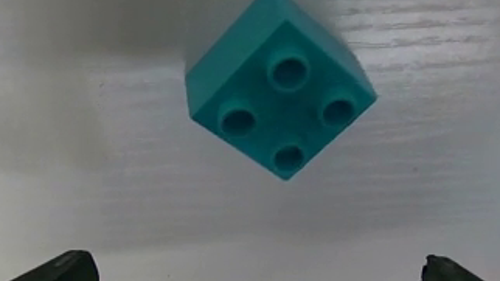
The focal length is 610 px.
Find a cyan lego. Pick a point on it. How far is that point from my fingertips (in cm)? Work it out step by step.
Where the fingertips would meet: at (248, 268), depth ≈ 14.9 cm
Cyan lego: at (278, 86), depth ≈ 13.0 cm
Ahead = object depth − fingertip depth = 13.0 − 14.9 = -1.9 cm
Right of the fingertips ≈ 0.7 cm
Down from the fingertips ≈ -4.1 cm
Total distance = √(ahead² + right² + down²) = √((-1.9)² + 0.7² + (-4.1)²) = 4.6 cm
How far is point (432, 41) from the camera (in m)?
0.154
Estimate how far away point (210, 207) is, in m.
0.179
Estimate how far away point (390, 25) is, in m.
0.150
